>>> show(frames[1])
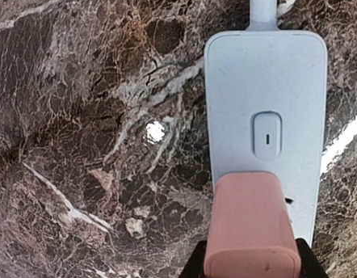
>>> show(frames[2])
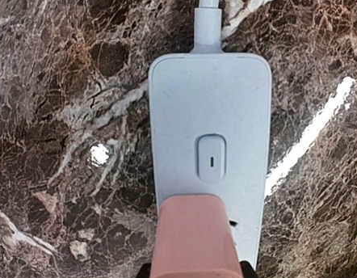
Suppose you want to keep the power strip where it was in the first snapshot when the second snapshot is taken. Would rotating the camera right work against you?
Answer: Yes.
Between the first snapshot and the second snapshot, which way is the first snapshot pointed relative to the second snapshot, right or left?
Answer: Left.
